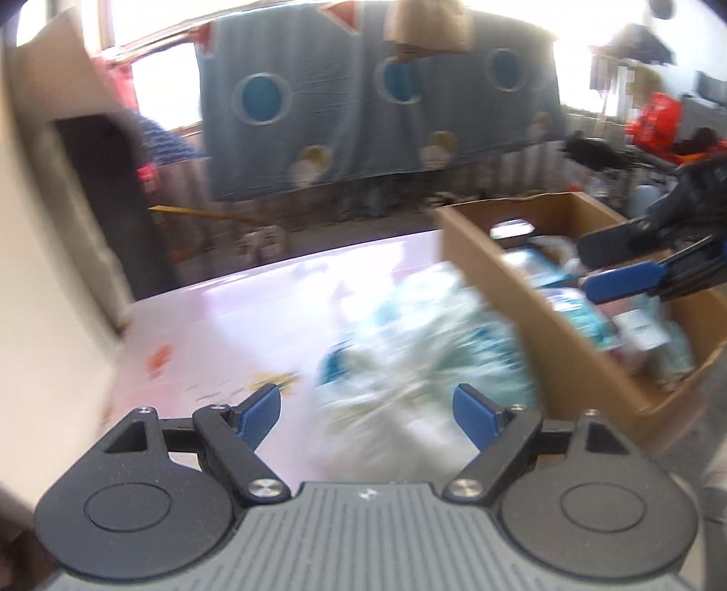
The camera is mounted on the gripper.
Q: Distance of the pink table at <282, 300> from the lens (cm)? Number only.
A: 48.4
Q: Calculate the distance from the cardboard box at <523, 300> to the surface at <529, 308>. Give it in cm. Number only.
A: 1.1
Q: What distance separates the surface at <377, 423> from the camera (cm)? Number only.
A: 25.1
